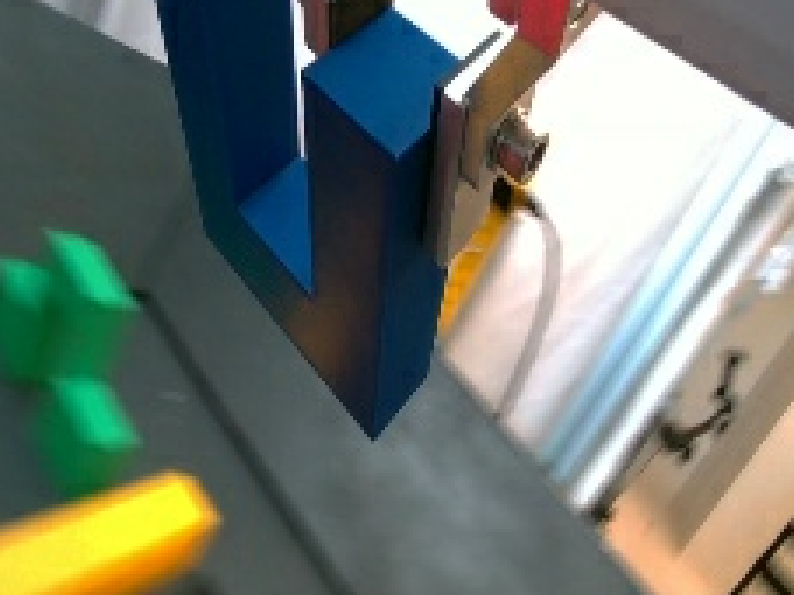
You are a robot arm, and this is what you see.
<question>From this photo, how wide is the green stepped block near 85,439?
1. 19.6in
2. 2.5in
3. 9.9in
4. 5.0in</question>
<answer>2. 2.5in</answer>
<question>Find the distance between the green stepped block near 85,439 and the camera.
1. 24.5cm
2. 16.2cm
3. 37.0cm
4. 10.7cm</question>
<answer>3. 37.0cm</answer>
